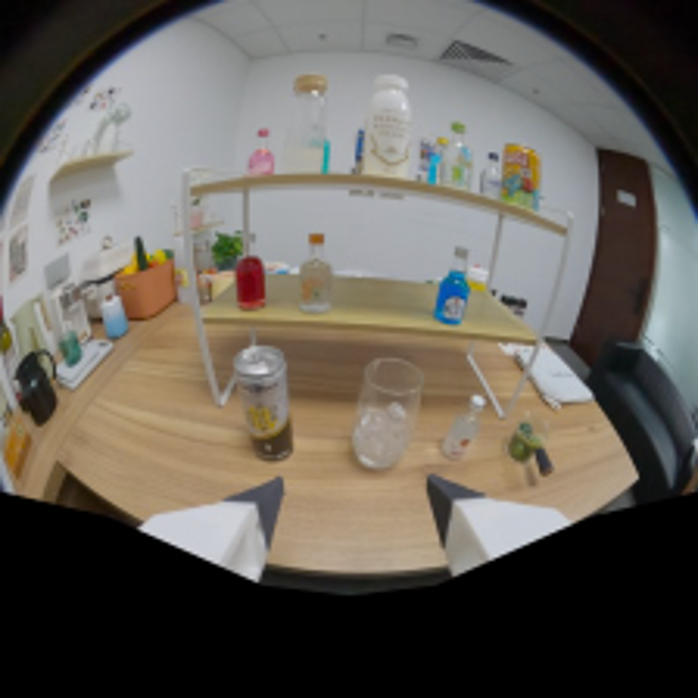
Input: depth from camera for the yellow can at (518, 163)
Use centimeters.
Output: 21.8 centimeters.
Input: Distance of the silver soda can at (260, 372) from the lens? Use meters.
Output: 0.255 meters.
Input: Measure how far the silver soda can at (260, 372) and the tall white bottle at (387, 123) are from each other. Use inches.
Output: 11.6 inches.
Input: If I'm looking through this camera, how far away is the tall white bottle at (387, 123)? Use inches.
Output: 8.2 inches.
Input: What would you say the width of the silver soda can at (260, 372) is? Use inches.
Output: 1.9 inches.
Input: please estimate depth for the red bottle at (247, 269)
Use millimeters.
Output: 308 millimeters.
